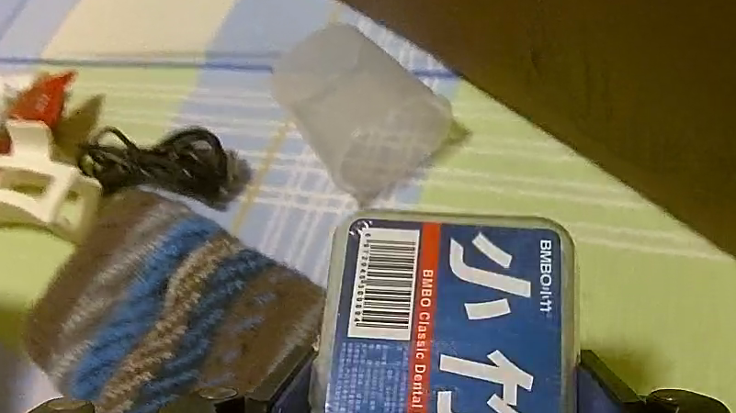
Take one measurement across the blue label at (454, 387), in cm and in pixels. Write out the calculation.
Actual size ≈ 4.3 cm
Edge pixels: (328, 383), (563, 392)
Apparent size = √((563 − 328)² + (392 − 383)²) = 235 px
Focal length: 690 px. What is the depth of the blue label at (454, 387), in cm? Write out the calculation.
Distance = focal length × actual size ÷ apparent size = 690 × 4.3 ÷ 235 = 12.6 cm
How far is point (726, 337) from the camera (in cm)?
21.4
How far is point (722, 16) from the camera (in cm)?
15.1
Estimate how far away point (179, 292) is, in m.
0.24
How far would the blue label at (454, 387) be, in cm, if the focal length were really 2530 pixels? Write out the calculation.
Distance = focal length × actual size ÷ apparent size = 2530 × 4.3 ÷ 235 = 46.3 cm
